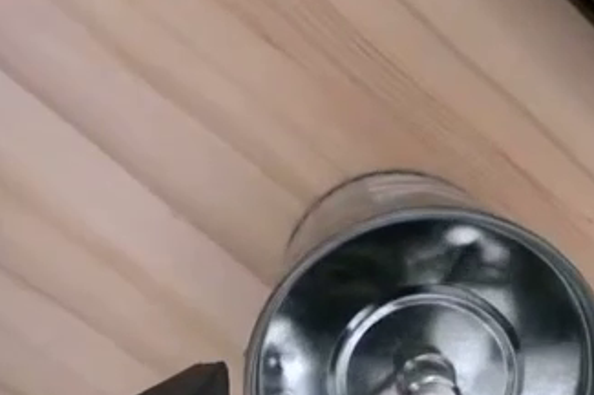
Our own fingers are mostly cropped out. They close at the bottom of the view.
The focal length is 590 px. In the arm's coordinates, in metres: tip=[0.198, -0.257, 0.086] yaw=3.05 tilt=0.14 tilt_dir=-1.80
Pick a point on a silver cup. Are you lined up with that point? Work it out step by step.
Silver cup: pixel (423, 386)
Where the gripper would land: (423, 360)
Offset right in the picture ≈ -0.001 m
Offset up in the picture ≈ -0.005 m
Picture right, in the arm's axes = (cos(yaw), sin(yaw)) = (cos(3.05), sin(3.05)) = (-0.996, 0.091)
Picture up, in the arm's axes = (-sin(yaw), cos(yaw)) = (-0.091, -0.996)
Move = offset right × picture right + offset up × picture up = -0.001 × (-0.996, 0.091) + (-0.005) × (-0.091, -0.996) = (0.001, 0.005) m
Goal = tip + move = (0.198, -0.257) + (0.001, 0.005) = (0.199, -0.252) m
Length of the move = √(0.001² + 0.005²) = 0.005 m
Lined up (within 0.02 m)? 0.005 < 0.02, so yes
